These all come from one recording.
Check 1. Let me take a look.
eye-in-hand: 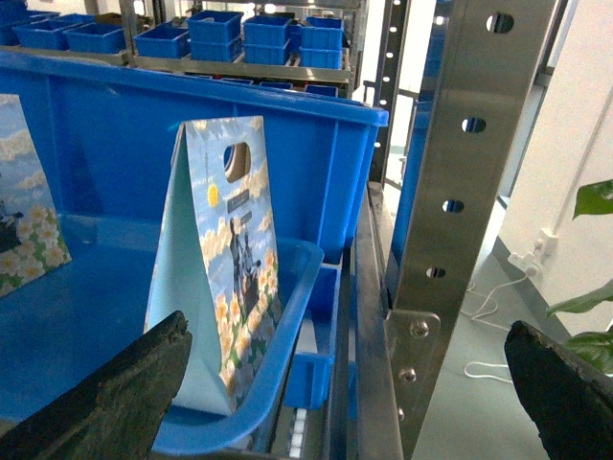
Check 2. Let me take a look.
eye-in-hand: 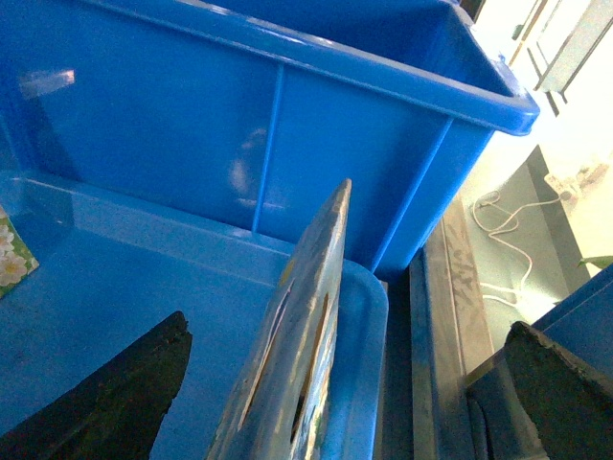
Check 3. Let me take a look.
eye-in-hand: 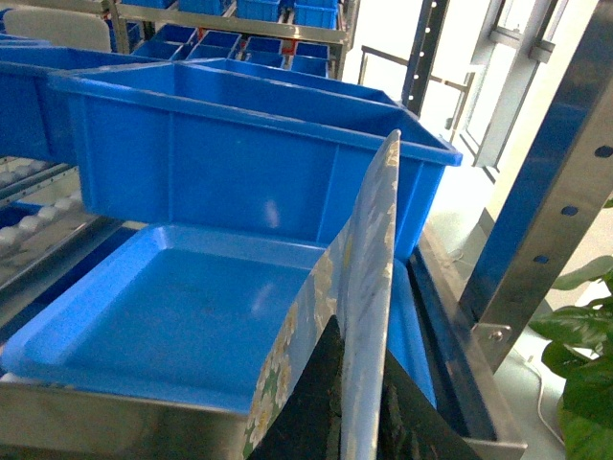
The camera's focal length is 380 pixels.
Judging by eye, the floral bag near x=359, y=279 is 8.6cm from the camera.
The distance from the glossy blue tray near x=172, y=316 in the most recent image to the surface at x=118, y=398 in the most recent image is 10.8cm.
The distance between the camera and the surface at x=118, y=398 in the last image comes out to 25.2cm.
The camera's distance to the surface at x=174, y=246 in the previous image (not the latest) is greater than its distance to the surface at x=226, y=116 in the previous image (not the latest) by 6.0cm.
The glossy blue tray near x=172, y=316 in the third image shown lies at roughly 35.5cm from the camera.
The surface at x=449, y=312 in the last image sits 39.4cm from the camera.
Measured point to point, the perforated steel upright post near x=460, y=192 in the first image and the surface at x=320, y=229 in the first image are 19.5cm apart.
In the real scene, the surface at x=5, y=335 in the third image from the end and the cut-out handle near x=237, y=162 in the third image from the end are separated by 22.0cm, point to point.
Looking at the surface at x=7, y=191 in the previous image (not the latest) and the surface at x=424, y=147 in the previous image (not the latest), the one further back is the surface at x=7, y=191 in the previous image (not the latest).
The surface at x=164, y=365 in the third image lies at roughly 30.8cm from the camera.
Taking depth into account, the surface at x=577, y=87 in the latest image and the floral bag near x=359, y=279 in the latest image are 30.2cm apart.
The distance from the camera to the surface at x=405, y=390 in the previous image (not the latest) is 26.3cm.
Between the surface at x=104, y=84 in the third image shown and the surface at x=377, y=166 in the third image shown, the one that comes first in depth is the surface at x=377, y=166 in the third image shown.
